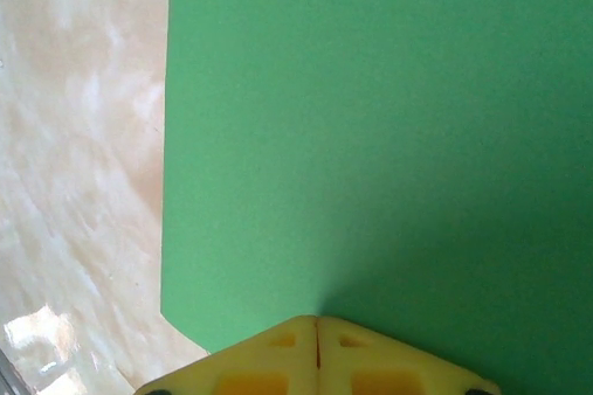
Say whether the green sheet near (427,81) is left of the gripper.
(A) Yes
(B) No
(B)
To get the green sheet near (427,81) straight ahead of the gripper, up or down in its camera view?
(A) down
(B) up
(B)
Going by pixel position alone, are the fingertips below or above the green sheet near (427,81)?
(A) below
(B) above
(A)
